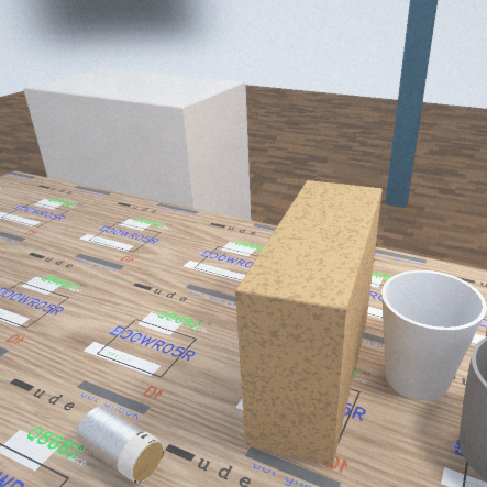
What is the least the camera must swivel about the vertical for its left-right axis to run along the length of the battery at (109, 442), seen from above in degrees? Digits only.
37

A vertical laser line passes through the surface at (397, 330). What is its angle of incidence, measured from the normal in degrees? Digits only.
82

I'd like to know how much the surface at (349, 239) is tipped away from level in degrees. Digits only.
0

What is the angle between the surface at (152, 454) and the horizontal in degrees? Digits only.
90

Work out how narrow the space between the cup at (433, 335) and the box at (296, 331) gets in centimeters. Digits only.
1.5

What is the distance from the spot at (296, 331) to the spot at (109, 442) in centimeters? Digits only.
16.8

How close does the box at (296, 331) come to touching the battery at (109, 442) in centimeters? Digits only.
6.2

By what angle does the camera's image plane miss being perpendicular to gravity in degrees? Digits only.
61

